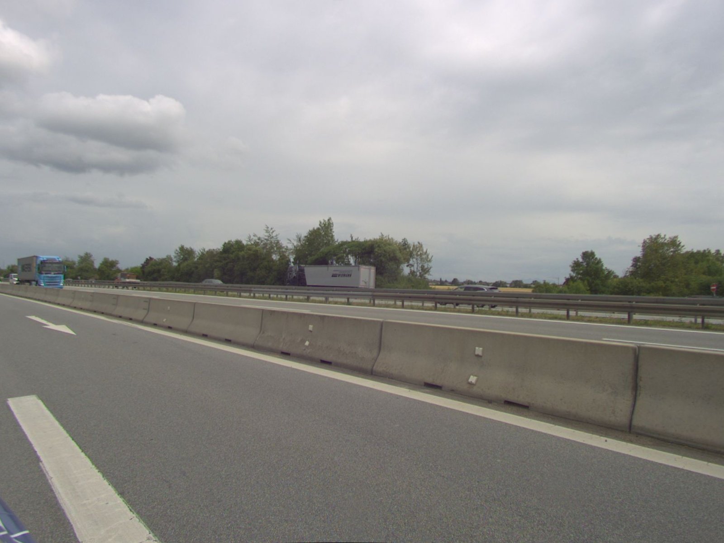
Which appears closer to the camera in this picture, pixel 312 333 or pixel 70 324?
pixel 312 333

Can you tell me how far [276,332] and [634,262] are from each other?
6958cm

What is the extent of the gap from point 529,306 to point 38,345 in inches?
629

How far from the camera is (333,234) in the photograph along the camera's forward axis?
75376 millimetres

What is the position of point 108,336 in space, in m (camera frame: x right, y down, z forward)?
(-6.51, 1.62, 11.29)

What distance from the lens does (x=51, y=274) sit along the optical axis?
172ft

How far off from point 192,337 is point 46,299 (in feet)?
68.1

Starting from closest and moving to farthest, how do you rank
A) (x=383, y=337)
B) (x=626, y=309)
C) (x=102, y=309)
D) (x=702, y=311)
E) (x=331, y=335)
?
(x=383, y=337), (x=331, y=335), (x=702, y=311), (x=626, y=309), (x=102, y=309)

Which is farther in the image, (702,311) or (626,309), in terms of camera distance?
(626,309)

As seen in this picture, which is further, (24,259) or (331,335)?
(24,259)

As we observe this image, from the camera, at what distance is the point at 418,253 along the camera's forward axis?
218 ft

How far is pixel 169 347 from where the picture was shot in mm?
9599

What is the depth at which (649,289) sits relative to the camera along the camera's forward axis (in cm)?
5655

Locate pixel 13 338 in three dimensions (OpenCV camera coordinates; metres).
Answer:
(-8.49, 1.59, 10.60)

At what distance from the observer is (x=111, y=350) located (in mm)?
9026

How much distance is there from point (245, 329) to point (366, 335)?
3.79m

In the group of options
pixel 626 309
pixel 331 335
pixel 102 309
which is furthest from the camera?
pixel 102 309

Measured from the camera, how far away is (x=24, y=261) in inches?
2211

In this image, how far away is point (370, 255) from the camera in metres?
64.1

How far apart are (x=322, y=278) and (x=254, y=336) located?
43207 millimetres

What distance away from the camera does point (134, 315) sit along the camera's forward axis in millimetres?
15183

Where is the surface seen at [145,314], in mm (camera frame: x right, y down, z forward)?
(-7128, 1364, 14560)

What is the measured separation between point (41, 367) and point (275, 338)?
4.00m
